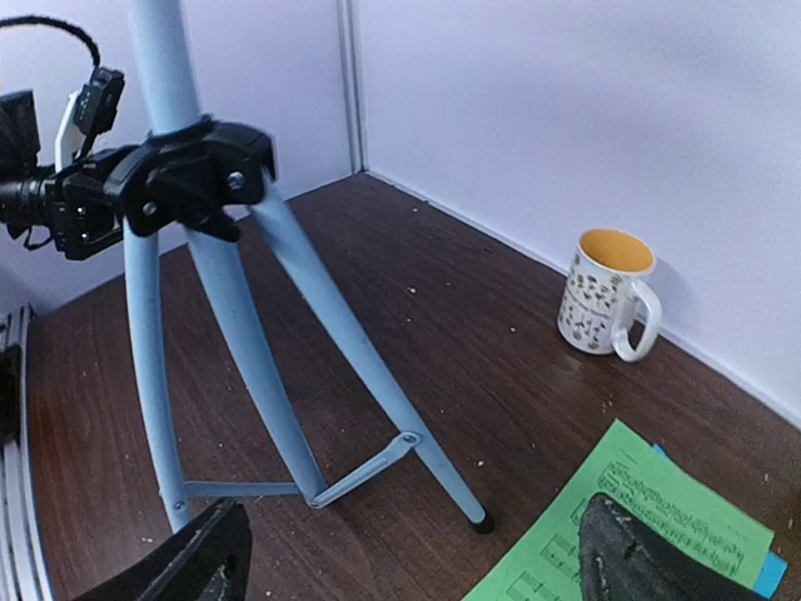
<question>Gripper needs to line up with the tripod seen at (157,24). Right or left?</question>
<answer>left</answer>
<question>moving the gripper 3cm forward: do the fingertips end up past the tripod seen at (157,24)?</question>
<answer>nope</answer>
